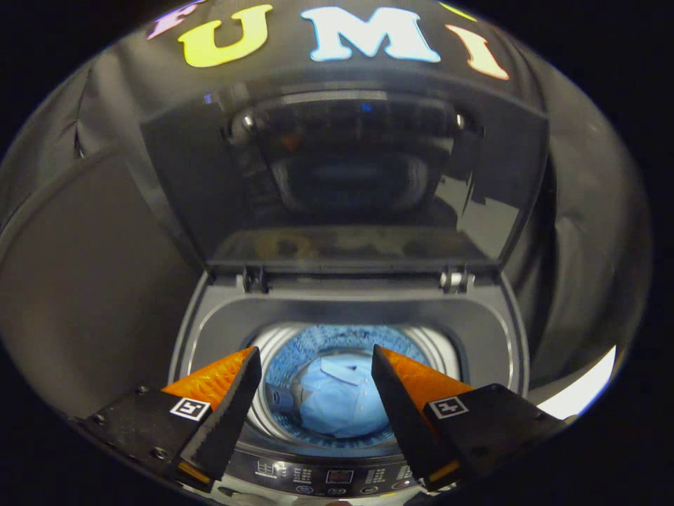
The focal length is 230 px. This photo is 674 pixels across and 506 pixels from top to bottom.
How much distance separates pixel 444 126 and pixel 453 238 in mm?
117

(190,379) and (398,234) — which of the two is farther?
(398,234)

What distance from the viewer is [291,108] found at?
12.2cm

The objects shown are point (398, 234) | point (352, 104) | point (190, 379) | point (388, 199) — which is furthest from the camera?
point (398, 234)

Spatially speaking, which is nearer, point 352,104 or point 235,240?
point 352,104

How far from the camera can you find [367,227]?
0.20 metres

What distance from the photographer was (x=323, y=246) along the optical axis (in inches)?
8.51

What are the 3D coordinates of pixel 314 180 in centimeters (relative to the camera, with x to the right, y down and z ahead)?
(-1.7, -6.3, 16.6)

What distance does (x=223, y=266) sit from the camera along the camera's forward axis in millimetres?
246

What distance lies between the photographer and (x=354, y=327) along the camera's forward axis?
26.3cm

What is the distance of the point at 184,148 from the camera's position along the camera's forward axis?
14.0 cm

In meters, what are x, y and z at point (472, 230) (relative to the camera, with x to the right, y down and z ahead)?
(0.127, -0.025, 0.187)

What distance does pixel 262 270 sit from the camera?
24.3 centimetres

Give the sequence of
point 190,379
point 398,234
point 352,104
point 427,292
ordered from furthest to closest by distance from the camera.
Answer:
point 427,292 > point 398,234 > point 352,104 > point 190,379

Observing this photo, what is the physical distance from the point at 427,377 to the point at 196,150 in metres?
0.24

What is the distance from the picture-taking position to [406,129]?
5.02 inches

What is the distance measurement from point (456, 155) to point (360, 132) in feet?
0.23

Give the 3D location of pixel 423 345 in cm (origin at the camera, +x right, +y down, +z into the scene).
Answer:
(10.3, 12.2, 23.6)

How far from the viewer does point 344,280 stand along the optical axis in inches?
9.52

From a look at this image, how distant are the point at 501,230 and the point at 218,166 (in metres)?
0.26

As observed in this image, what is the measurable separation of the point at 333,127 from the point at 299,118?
0.078 feet

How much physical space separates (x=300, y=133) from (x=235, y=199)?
8.9 centimetres

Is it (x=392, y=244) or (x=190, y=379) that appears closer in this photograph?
(x=190, y=379)
